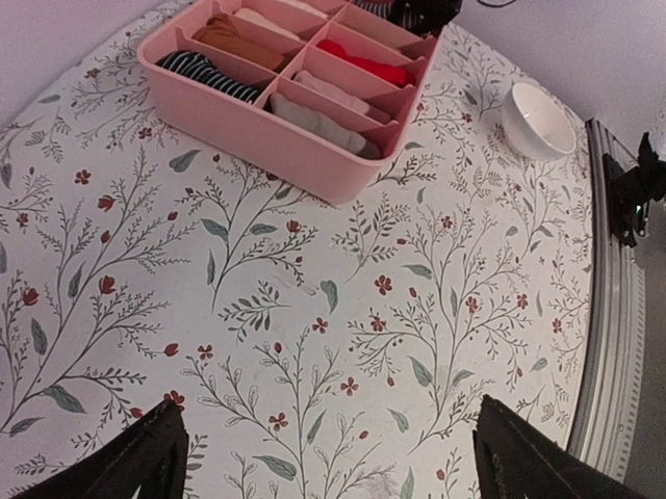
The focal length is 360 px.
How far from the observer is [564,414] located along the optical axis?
1.006 ft

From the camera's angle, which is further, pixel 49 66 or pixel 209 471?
pixel 49 66

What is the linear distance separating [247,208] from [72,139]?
0.648 ft

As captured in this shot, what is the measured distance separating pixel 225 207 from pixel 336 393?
18.0 cm

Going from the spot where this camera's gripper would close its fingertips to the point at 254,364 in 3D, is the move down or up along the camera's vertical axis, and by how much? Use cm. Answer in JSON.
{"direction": "down", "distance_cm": 3.9}

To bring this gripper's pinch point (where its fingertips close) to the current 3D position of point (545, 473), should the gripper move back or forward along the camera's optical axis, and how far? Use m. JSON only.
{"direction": "back", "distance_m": 0.039}

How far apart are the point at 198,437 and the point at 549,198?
19.47 inches

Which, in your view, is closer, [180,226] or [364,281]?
[180,226]

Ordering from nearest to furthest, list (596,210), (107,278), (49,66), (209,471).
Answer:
(209,471)
(107,278)
(49,66)
(596,210)

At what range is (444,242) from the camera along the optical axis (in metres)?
0.343

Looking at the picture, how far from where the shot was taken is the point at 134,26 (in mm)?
351

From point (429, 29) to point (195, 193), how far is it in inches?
12.32

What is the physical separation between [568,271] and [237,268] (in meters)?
0.395

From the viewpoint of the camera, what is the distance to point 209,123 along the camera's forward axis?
0.889 ft

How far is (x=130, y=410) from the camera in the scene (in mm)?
214

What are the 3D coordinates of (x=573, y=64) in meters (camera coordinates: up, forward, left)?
(0.357, 0.528, -0.485)

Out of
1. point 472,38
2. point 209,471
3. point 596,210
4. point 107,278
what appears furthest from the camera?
point 472,38

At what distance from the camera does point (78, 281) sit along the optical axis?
23.6 cm

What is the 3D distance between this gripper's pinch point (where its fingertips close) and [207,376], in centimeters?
17.9

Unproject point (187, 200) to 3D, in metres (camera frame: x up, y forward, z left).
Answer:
(0.038, 0.288, 0.123)

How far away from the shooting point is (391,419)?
26.4 cm

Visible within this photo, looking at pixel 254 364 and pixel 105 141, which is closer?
pixel 254 364

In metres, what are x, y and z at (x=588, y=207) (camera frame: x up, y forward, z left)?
(0.058, 0.452, -0.403)

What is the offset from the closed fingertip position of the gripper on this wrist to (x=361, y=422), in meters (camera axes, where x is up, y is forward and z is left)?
(-0.090, 0.163, -0.025)

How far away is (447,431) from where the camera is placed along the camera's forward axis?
27.0cm

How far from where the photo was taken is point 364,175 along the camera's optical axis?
10.38 inches

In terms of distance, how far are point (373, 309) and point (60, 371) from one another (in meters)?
0.263
